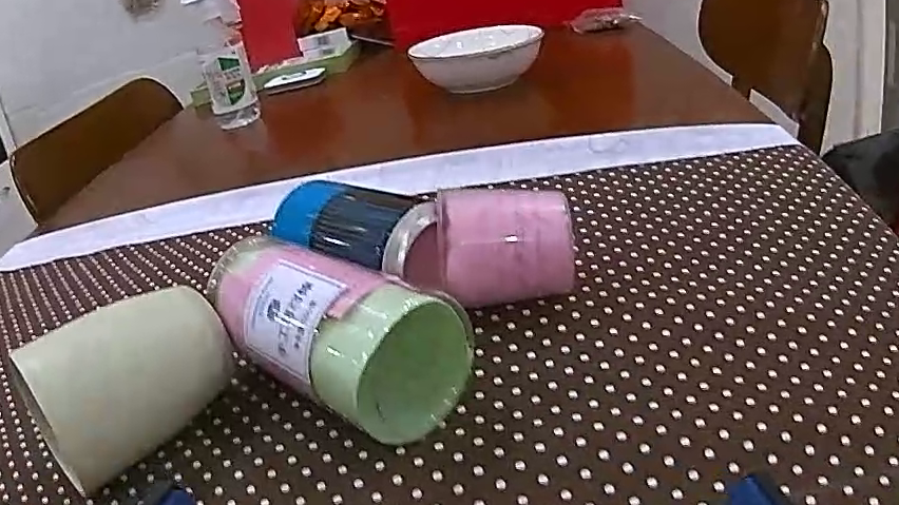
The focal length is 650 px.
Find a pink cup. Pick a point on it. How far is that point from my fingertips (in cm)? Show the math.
Where the fingertips would meet: pixel (470, 479), depth ≈ 12.9 cm
Pink cup: pixel (503, 246), depth ≈ 32.6 cm
Ahead = object depth - fingertip depth = 32.6 - 12.9 = 19.7 cm
Right of the fingertips ≈ 1.8 cm
Down from the fingertips ≈ -6.3 cm
Straight-line distance = sqrt(ahead^2 + right^2 + down^2) = sqrt(19.7^2 + 1.8^2 + (-6.3)^2) = 20.8 cm
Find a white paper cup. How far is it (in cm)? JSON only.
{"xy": [111, 384], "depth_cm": 26.1}
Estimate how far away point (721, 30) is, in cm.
98.6
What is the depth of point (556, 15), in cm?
104.0
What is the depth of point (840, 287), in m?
0.32
